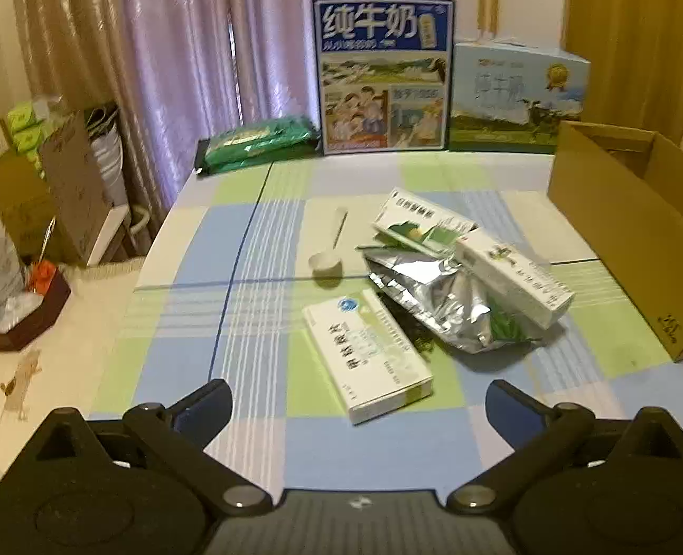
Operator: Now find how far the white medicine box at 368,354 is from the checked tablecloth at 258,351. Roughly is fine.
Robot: 109 mm
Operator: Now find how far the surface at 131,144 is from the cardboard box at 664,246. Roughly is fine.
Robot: 1740 mm
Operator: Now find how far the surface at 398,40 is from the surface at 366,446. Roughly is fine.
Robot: 573 mm
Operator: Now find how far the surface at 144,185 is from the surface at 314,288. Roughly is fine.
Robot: 1484 mm
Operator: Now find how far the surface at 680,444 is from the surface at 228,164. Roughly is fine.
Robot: 685 mm
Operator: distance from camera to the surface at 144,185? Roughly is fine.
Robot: 1566 mm
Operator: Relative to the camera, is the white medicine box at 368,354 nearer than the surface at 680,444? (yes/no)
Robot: no
